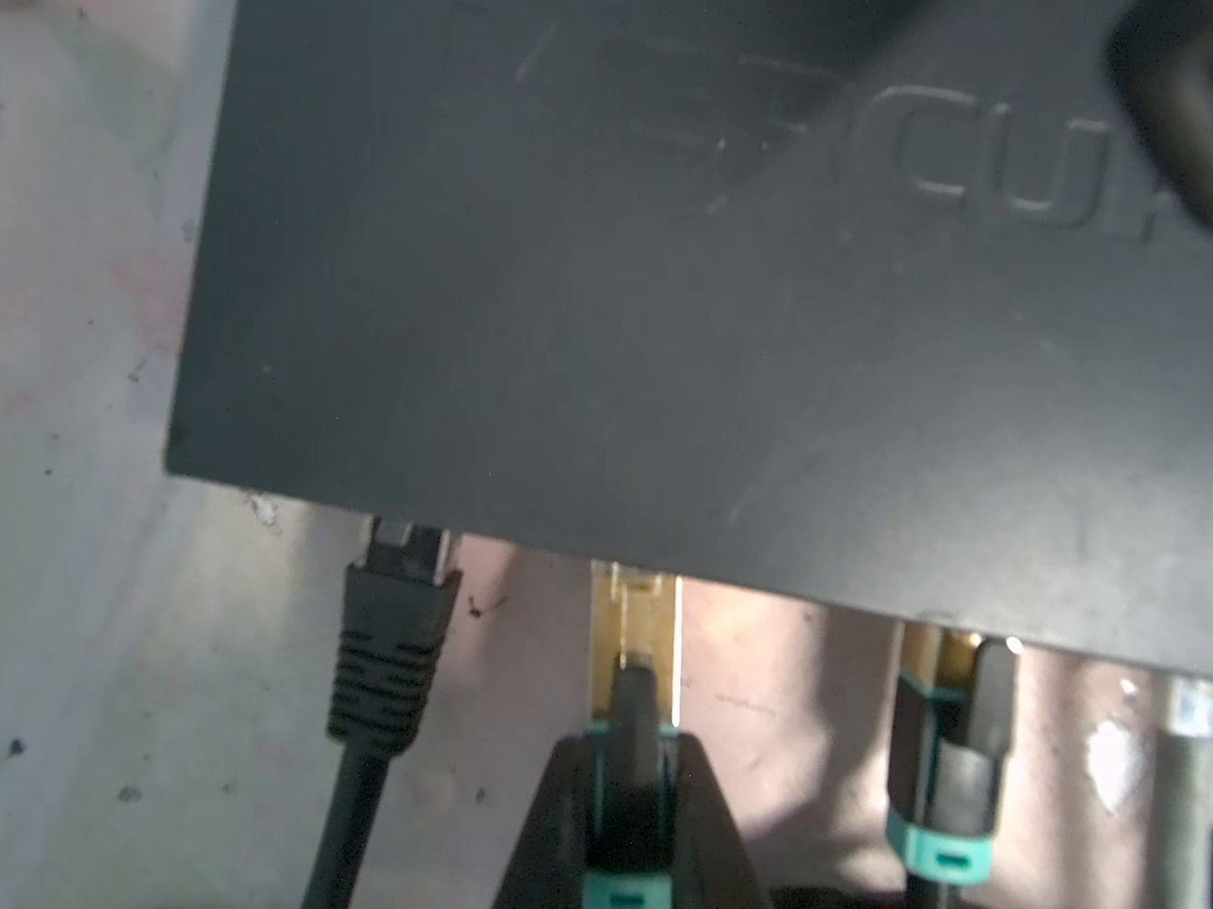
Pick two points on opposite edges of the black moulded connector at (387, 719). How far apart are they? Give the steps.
Actual size ≈ 1.2 cm
Edges: (328, 711), (420, 724)
Size in the image = √((420 − 328)² + (724 − 711)²) = 93 px
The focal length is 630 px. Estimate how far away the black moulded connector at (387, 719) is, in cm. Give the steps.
Distance = focal length × actual size / size in the image = 630 × 1.2 / 93 = 8.1 cm
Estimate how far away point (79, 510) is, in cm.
10.0
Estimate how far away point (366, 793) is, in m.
0.085
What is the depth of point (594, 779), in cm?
8.1
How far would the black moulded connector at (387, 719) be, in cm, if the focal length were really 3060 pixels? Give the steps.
Distance = focal length × actual size / size in the image = 3060 × 1.2 / 93 = 39.5 cm
